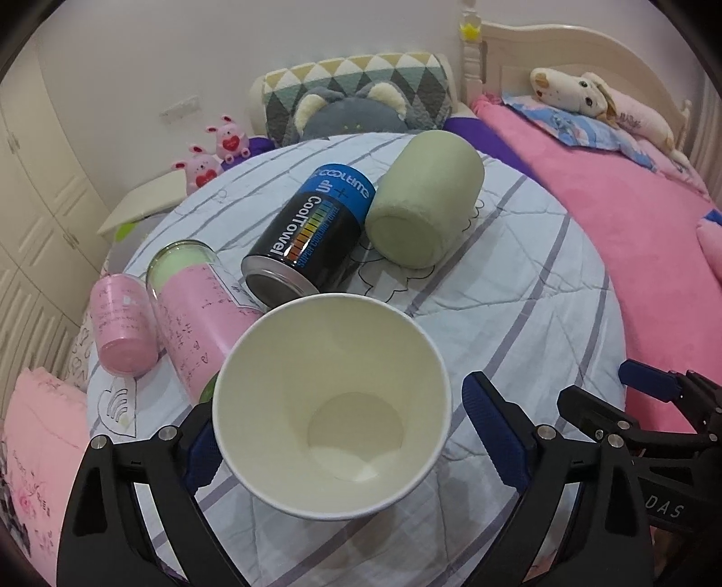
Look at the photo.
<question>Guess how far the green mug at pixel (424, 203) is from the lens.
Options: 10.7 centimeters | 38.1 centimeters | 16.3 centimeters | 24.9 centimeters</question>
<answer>16.3 centimeters</answer>
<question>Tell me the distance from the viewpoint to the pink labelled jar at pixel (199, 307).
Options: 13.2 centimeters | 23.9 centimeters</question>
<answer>13.2 centimeters</answer>
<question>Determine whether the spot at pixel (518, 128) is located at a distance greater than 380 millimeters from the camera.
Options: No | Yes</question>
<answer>Yes</answer>
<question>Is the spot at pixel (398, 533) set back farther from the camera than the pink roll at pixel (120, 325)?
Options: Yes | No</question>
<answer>No</answer>
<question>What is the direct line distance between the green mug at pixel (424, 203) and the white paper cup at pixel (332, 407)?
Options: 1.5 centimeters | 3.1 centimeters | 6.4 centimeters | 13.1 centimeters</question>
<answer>13.1 centimeters</answer>
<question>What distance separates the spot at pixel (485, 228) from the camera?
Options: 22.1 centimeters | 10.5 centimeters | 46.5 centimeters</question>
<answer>22.1 centimeters</answer>
